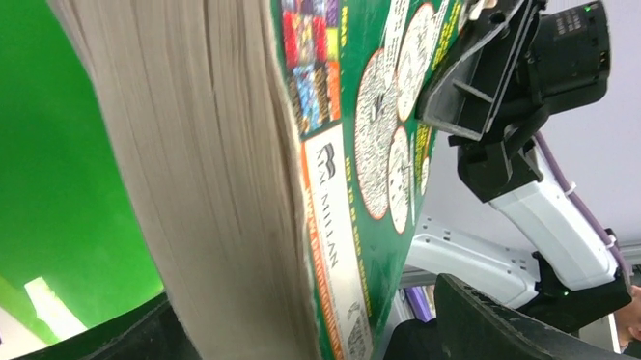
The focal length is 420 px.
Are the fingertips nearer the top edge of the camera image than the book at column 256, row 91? no
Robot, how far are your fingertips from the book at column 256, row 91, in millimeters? 93 mm
